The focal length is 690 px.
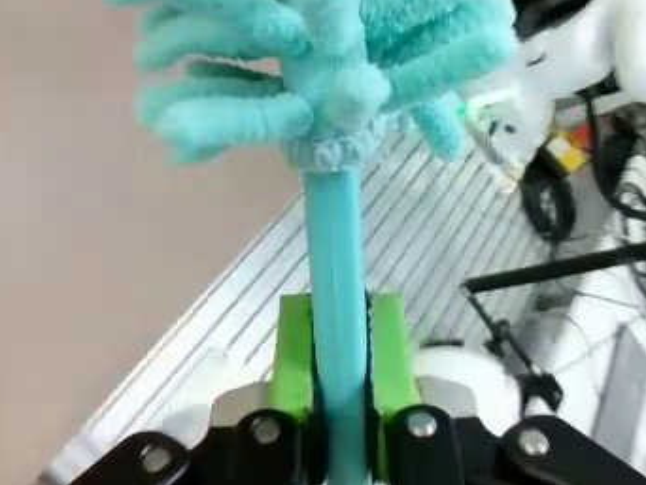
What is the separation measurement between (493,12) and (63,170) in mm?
525

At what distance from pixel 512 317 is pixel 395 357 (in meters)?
1.023

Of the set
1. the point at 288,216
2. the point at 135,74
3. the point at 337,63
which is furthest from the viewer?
the point at 288,216

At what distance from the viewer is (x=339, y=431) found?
127 mm

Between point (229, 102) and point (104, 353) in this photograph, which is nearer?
point (229, 102)

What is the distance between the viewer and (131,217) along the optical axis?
1.981ft

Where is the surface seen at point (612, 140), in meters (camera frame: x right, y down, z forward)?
(0.590, -0.199, 1.302)

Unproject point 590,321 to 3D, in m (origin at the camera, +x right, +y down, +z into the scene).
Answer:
(0.453, 0.142, 1.110)

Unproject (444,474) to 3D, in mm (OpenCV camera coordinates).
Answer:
(18, 35, 99)

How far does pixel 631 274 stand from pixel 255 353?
792 mm

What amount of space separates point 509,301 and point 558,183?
0.302m

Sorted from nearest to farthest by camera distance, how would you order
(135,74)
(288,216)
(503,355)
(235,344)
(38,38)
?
1. (38,38)
2. (135,74)
3. (235,344)
4. (288,216)
5. (503,355)

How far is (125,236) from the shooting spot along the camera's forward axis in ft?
1.961

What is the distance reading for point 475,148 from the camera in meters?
1.160

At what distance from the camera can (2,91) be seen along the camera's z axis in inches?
21.25

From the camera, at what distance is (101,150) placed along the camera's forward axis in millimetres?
593

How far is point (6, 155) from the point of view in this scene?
537 millimetres

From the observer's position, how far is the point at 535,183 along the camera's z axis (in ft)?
4.078

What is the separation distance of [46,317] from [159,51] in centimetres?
48.9

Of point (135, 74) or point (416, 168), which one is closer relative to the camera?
point (135, 74)

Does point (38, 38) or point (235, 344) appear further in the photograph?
point (235, 344)

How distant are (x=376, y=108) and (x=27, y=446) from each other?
51.1 cm

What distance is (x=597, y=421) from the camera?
3.546 feet
